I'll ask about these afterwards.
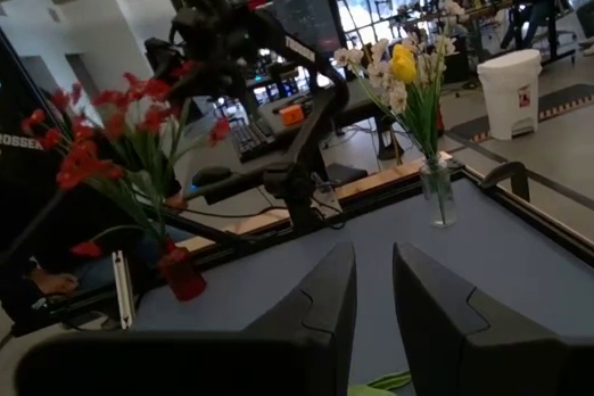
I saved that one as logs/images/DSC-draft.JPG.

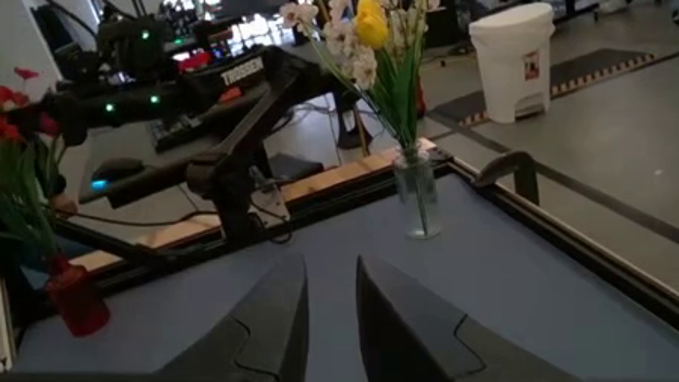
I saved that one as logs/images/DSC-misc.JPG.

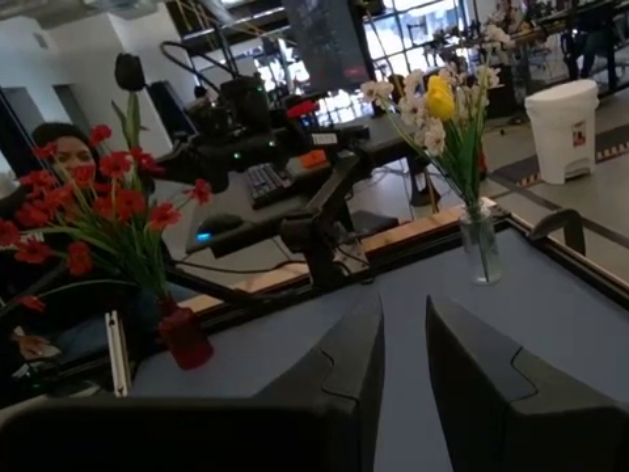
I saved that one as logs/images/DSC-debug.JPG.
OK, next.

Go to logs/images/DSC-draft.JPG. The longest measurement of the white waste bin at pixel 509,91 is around 2.1 feet.
